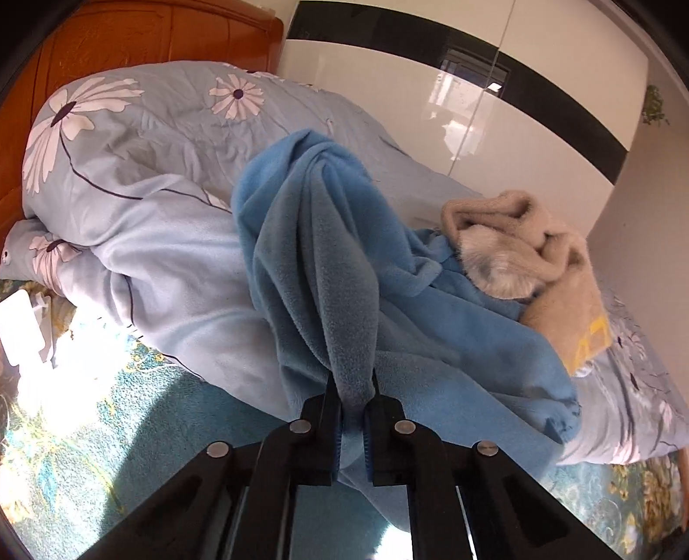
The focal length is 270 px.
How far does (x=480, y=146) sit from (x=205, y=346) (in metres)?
1.492

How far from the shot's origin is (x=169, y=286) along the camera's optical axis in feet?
0.590

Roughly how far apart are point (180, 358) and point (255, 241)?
12.0 centimetres

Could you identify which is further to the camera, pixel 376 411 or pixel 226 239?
pixel 226 239

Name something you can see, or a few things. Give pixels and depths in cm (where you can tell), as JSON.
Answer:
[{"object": "orange-brown wooden headboard", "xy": [139, 36]}, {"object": "black band", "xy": [530, 97]}, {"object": "soft blue fleece garment", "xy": [339, 276]}, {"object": "teal blanket", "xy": [460, 338], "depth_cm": 20.3}]

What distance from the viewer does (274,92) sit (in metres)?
0.528

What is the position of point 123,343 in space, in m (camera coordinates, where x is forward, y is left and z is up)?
(0.206, 0.235, -0.060)

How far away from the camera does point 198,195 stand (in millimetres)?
218

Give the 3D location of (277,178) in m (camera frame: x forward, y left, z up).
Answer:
(0.154, 0.041, 0.063)

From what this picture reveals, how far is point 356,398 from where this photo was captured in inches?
3.72

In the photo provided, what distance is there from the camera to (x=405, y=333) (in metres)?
0.182

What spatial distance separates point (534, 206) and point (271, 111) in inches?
21.37

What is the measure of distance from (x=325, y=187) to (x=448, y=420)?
0.504 ft

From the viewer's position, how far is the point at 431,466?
0.056m

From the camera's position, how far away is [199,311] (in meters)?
0.177

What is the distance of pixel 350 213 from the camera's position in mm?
162

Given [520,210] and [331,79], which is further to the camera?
[331,79]

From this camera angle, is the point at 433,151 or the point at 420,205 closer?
the point at 420,205
